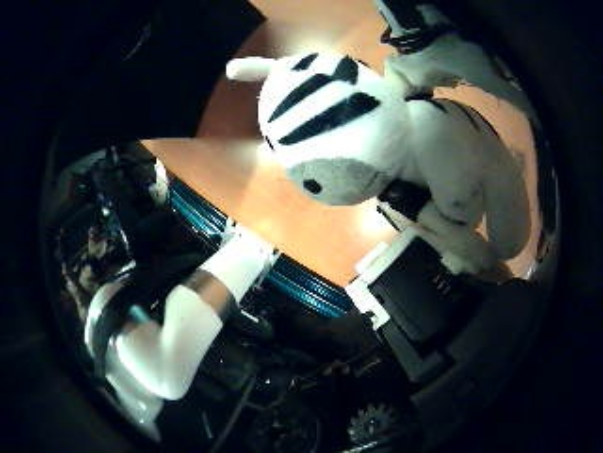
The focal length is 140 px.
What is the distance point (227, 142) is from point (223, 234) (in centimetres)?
23.1

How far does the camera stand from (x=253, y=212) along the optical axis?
23.6 centimetres

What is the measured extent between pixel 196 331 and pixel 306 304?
296mm

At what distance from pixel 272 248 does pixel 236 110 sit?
26.0cm

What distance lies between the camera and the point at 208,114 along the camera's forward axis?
183 millimetres

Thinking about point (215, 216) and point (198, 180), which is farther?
point (215, 216)

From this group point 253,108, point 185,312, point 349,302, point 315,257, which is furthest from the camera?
point 349,302

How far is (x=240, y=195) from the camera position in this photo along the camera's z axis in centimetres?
23.0

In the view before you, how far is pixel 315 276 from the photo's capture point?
1.034ft

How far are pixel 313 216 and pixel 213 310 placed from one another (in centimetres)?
20.4

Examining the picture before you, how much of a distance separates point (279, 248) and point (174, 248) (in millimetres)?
881

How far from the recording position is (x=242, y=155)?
0.201m

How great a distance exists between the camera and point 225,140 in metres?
0.197

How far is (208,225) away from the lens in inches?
13.61

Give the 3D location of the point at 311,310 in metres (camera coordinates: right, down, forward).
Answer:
(0.034, 0.258, 0.374)

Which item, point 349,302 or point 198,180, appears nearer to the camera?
point 198,180

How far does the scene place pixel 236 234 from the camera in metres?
0.299

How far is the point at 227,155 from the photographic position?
0.678 ft

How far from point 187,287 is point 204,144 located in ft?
0.801

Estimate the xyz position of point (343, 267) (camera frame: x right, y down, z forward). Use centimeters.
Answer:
(7.5, 7.7, 23.1)

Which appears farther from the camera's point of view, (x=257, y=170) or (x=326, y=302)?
(x=326, y=302)

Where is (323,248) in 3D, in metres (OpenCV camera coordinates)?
(0.037, 0.042, 0.227)

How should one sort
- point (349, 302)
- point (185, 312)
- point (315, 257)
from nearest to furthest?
point (185, 312) → point (315, 257) → point (349, 302)
